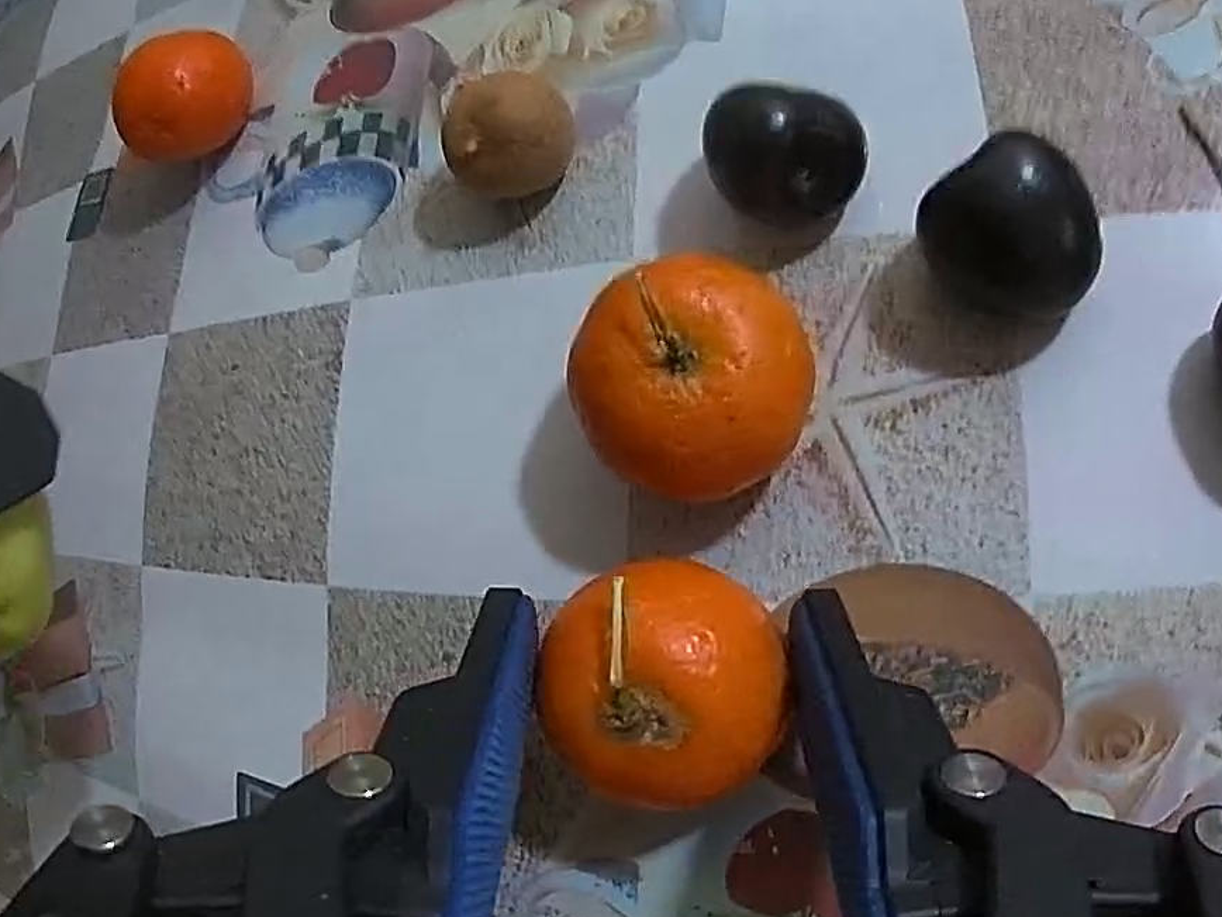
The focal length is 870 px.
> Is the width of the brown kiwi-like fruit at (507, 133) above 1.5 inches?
No
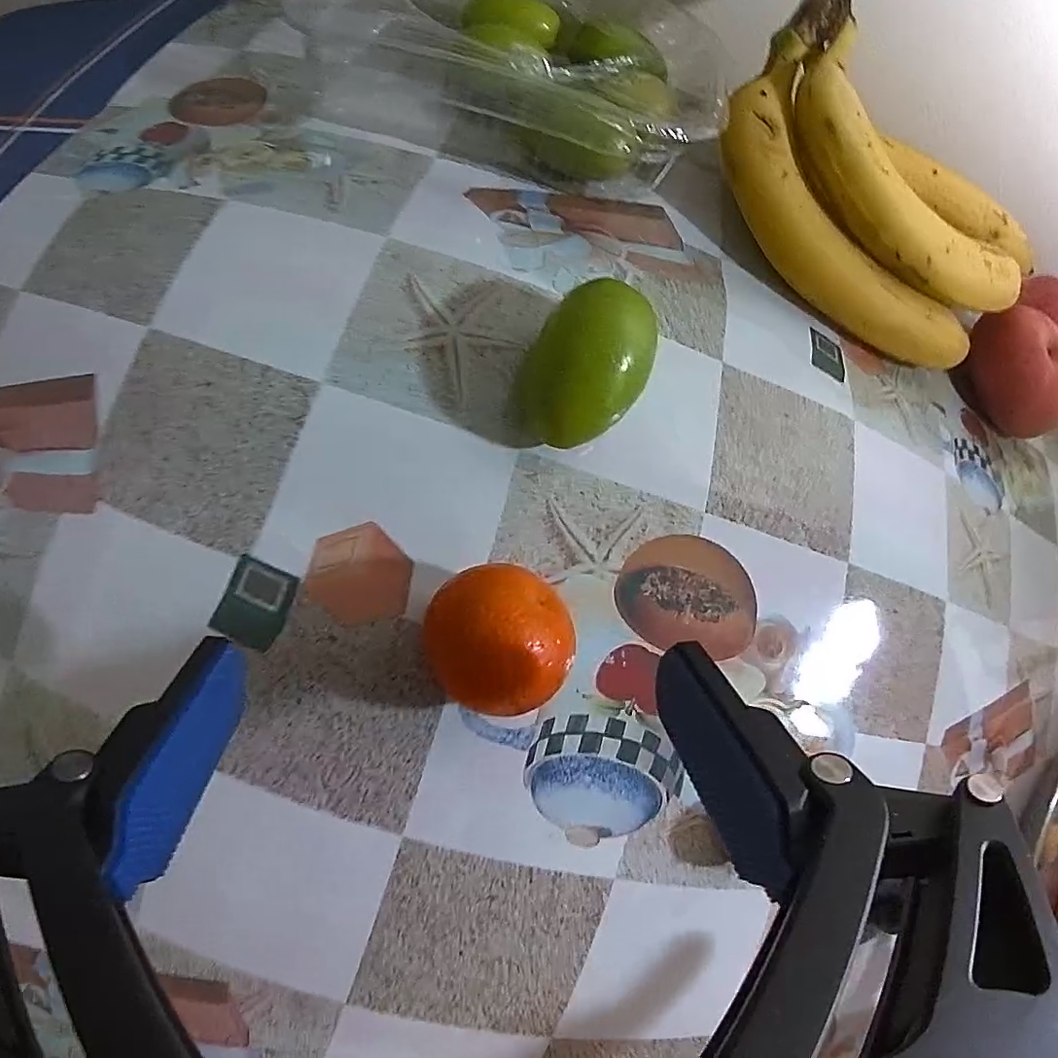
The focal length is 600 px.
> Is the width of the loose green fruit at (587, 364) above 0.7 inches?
Yes
